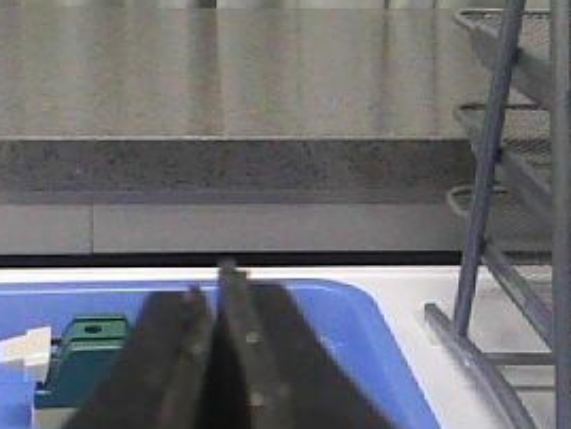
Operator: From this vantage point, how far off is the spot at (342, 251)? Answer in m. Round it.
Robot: 0.77m
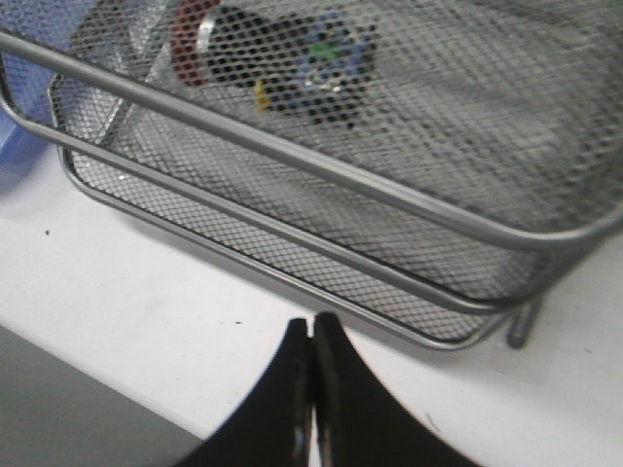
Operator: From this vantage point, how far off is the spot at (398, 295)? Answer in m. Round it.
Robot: 0.24m
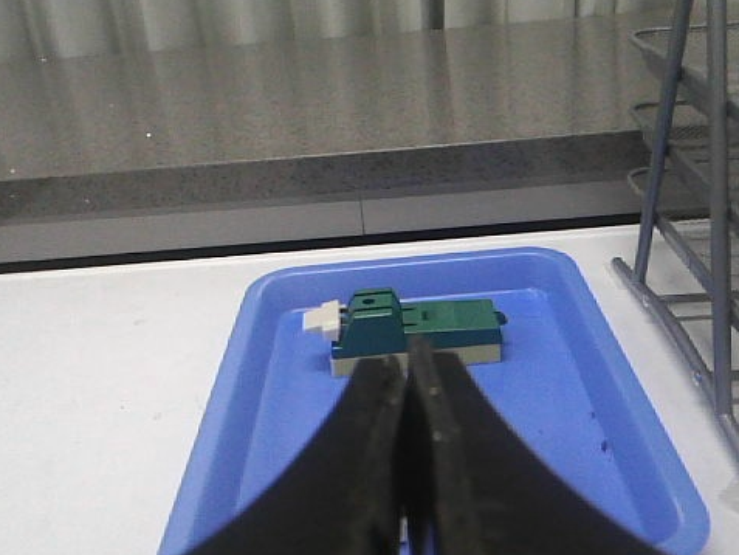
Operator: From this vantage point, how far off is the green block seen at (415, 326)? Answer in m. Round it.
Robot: 0.54m
